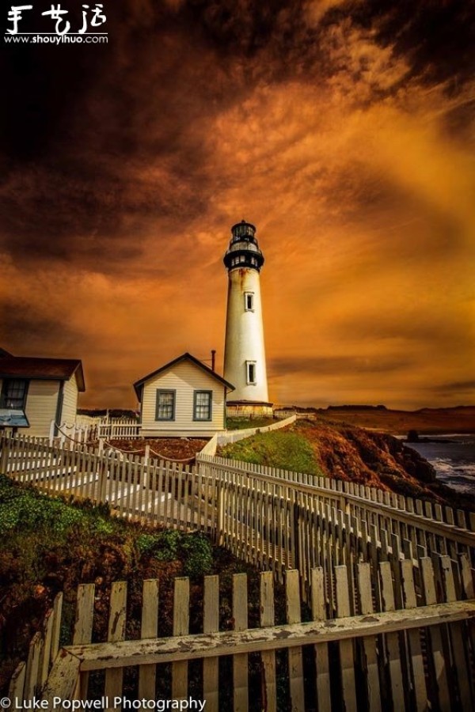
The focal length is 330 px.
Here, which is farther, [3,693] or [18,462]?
[18,462]

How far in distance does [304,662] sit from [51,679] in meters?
3.51

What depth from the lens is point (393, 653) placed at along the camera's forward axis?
2.42 m

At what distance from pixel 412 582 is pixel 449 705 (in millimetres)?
961

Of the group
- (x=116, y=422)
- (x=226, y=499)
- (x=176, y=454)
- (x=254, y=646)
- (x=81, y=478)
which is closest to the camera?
(x=254, y=646)

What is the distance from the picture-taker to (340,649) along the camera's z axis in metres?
2.28

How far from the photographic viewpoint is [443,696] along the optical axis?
8.16 feet

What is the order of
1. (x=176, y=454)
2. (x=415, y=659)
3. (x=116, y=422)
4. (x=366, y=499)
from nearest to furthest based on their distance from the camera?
(x=415, y=659) < (x=366, y=499) < (x=176, y=454) < (x=116, y=422)

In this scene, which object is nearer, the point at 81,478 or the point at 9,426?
the point at 81,478

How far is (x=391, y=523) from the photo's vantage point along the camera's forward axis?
5125mm

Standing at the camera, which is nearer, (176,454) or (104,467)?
(104,467)

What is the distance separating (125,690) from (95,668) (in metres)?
2.62

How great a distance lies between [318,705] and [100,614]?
357 cm

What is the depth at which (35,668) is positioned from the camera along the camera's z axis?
5.48ft

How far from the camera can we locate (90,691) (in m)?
3.58

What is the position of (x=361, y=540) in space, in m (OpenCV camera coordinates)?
(1.60, 2.38, 4.27)

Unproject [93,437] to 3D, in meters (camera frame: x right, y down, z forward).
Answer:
(-7.86, 4.44, 18.16)

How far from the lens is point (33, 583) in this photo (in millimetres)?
5016

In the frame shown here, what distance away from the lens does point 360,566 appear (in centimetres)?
243

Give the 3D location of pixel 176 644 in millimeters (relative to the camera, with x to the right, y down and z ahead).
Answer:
(-370, 1761, 2025)

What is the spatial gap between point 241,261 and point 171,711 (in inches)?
1467

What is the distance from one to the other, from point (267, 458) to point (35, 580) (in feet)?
52.7

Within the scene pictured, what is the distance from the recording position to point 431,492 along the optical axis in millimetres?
27156
